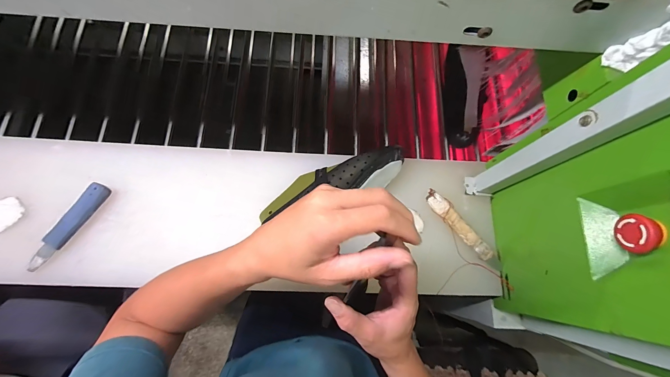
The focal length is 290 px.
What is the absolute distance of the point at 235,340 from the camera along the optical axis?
0.584 m

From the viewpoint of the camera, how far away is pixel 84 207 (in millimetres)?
464

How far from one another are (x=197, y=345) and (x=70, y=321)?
0.558 meters

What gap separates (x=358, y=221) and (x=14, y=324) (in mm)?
775

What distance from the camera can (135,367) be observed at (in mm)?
288

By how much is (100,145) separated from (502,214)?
2.417 feet

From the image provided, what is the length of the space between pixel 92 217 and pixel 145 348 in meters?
0.281

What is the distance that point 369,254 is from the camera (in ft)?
0.775

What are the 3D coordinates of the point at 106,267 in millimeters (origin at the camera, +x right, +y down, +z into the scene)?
(-367, 127, 461)

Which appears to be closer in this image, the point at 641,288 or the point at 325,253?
the point at 325,253

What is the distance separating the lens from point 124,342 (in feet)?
1.008

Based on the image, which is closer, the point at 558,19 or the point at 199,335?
the point at 558,19

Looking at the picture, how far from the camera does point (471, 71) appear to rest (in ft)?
1.872

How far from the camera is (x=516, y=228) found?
46.6cm

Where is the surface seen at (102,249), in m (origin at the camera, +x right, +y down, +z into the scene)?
(-0.377, 0.099, 0.466)

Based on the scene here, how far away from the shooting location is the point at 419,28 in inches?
11.74

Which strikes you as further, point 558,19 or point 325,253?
point 558,19

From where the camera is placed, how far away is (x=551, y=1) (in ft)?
0.853

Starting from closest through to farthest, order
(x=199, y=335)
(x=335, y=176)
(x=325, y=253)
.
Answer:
1. (x=325, y=253)
2. (x=335, y=176)
3. (x=199, y=335)

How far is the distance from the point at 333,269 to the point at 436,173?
1.138ft

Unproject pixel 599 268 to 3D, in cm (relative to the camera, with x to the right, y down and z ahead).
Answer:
(29.5, 8.9, 32.1)

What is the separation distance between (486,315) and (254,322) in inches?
17.72

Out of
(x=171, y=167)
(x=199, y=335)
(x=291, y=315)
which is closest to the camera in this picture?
(x=171, y=167)
